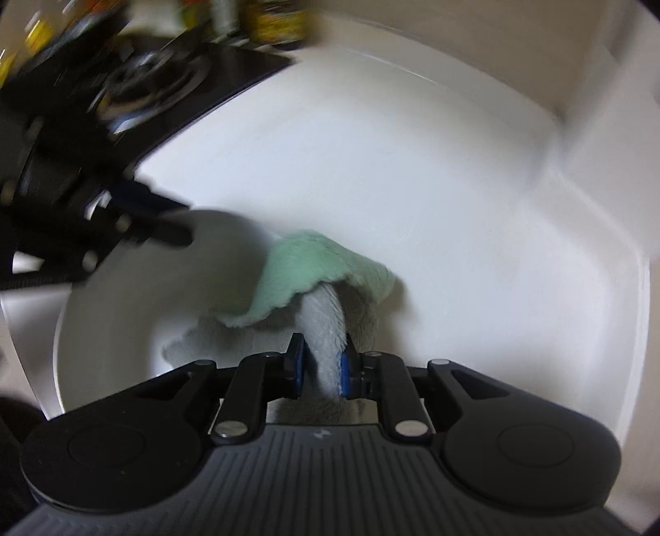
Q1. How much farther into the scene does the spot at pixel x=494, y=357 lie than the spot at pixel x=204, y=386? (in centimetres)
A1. approx. 12.7 centimeters

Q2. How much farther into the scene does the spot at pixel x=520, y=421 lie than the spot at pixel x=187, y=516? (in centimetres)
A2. approx. 2.1 centimeters

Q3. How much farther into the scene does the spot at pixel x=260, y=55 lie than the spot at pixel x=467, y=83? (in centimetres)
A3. approx. 5.0 centimeters

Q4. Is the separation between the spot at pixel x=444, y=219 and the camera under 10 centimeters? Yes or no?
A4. no

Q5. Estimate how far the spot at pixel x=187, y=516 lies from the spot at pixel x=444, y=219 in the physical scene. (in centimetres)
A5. approx. 26.4 centimeters

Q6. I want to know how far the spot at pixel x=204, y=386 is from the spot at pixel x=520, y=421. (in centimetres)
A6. approx. 7.9 centimeters

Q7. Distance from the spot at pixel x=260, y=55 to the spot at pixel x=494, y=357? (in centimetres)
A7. approx. 50.6 centimeters

